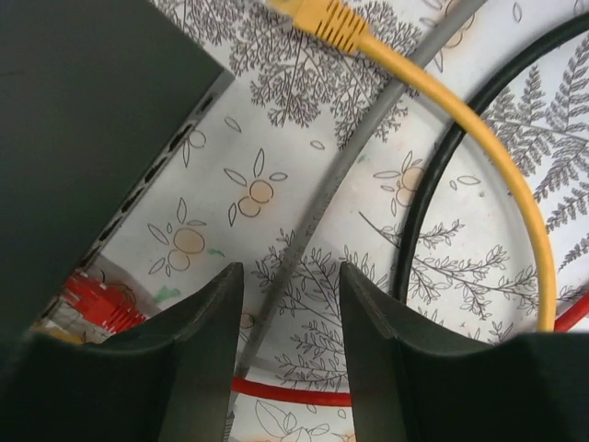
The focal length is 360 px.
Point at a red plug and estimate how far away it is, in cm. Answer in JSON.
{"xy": [103, 306], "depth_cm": 13.8}
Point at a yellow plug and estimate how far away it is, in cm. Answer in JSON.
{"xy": [326, 18], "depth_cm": 11.3}
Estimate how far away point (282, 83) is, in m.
0.13
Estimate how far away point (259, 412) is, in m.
0.17
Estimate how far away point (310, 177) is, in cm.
14.3
